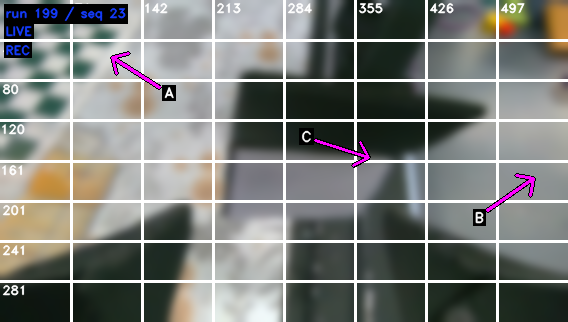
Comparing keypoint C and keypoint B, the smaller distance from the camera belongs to keypoint C.
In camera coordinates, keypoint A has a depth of 52 centimeters.
